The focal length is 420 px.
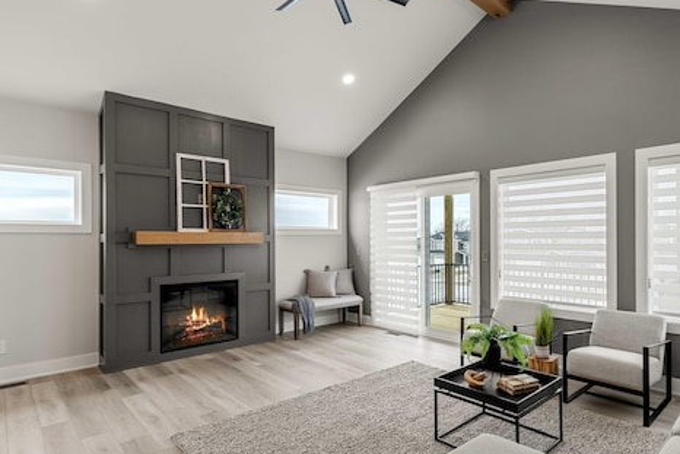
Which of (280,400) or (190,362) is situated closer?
(280,400)

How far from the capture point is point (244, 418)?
3.26 metres

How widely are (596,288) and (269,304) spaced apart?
4.00 m

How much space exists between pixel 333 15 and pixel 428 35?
1.26 metres

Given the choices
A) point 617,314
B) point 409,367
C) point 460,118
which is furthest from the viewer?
point 460,118

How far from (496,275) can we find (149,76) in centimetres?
433

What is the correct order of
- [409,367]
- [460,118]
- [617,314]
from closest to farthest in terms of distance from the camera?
1. [617,314]
2. [409,367]
3. [460,118]

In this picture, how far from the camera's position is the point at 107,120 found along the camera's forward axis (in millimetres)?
4676

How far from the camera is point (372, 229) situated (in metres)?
6.53

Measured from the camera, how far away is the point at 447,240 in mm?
5540

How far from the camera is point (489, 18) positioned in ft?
16.3

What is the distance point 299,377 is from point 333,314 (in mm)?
2508

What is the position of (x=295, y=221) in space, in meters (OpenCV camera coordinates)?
(-0.64, -0.07, 6.51)

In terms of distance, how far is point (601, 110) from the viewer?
3.95 m

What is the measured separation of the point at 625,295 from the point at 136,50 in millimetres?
5198

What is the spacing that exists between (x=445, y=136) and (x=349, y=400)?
354cm

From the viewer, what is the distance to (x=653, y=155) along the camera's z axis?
3554 millimetres

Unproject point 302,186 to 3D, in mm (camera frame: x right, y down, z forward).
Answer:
(-533, -606, 6547)

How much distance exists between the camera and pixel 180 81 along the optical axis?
482 centimetres

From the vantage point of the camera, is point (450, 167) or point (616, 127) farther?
point (450, 167)

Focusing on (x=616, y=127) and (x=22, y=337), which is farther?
(x=22, y=337)

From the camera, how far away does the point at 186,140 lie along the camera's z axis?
17.2ft

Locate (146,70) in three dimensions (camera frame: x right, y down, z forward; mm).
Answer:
(-1910, -1555, 4574)
